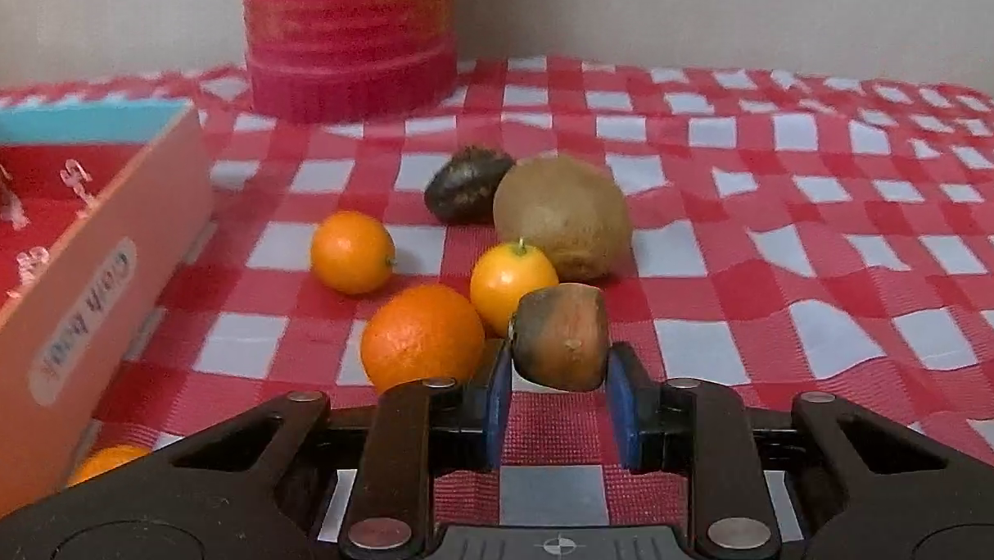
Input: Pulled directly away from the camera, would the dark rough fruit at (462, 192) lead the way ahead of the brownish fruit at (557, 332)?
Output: yes
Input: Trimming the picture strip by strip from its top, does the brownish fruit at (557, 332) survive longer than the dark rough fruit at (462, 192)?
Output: yes
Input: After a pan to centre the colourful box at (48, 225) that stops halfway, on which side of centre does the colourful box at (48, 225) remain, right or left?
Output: left
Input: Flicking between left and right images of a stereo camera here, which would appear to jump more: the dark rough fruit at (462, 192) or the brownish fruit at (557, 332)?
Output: the brownish fruit
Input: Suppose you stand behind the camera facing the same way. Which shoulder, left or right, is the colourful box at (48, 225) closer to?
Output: left
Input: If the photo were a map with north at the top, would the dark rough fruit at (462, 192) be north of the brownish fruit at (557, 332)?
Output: yes
